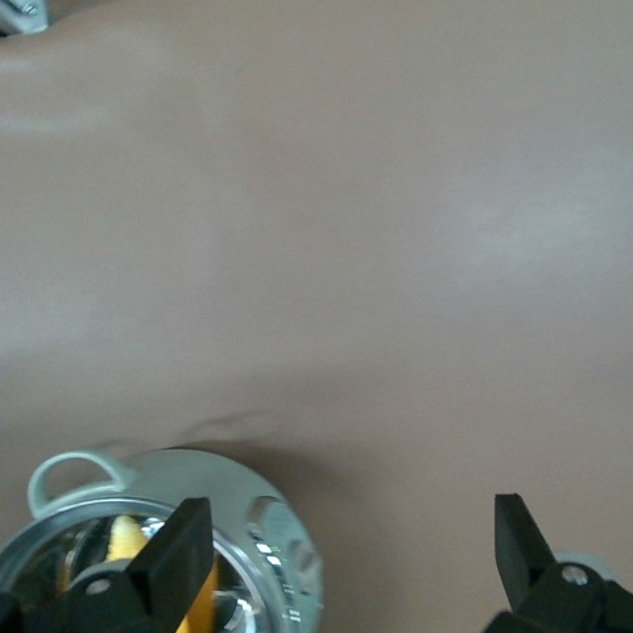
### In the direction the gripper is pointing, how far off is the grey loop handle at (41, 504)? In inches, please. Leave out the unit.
8.1

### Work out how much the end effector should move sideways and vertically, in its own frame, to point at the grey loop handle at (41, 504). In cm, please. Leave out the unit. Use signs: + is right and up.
[-24.8, -10.4]

